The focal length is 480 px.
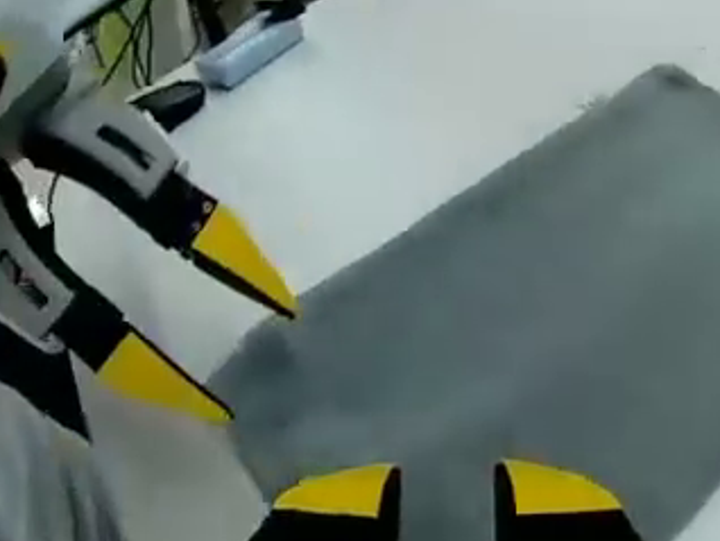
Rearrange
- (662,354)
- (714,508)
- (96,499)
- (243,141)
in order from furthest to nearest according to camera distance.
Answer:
(243,141) > (96,499) > (662,354) > (714,508)

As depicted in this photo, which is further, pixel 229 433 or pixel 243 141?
pixel 243 141

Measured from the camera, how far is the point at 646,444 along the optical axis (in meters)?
0.153

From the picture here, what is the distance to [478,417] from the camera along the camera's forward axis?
18.2 cm

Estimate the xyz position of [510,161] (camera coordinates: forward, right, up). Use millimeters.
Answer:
(271, 89, 65)

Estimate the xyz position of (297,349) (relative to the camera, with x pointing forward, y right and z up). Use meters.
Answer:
(0.226, -0.030, -0.038)

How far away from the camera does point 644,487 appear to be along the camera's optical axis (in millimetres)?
144

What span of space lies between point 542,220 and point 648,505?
0.153 meters

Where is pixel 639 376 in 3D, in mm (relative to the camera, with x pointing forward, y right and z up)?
(172, 115, -46)

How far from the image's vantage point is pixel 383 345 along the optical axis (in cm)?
21.5

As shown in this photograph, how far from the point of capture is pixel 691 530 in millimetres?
127

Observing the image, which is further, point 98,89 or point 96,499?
point 96,499

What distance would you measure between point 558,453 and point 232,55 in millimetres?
434

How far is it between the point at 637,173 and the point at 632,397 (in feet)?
0.468

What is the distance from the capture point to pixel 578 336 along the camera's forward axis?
192 millimetres

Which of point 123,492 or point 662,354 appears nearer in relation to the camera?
point 662,354

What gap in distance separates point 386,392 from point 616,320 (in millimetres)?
107

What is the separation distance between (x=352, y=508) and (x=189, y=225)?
122 mm

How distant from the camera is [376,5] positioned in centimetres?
50.2

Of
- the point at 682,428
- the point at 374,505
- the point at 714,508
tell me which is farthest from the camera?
the point at 682,428

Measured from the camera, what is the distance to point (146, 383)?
0.154 m

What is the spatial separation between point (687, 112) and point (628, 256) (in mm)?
150

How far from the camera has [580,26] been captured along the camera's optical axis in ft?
1.229
